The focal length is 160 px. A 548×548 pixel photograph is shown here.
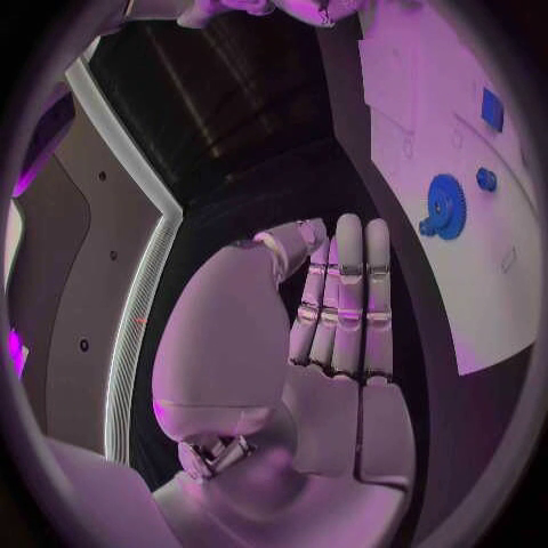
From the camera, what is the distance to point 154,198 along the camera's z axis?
4.902 feet

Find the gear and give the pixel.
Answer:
[446, 207]

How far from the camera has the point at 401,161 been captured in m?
0.184

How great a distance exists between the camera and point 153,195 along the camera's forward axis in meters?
1.478
